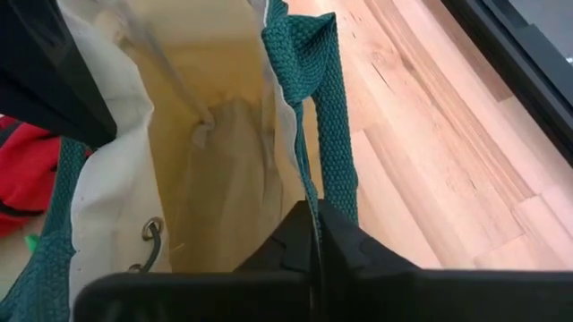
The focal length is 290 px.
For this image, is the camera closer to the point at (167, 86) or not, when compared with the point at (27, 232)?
Yes
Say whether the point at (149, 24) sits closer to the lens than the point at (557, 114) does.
Yes
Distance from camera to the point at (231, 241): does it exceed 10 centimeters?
Yes
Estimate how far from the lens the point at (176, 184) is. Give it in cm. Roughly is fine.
Around 21 centimeters
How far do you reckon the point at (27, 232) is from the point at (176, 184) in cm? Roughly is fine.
Around 13 centimeters
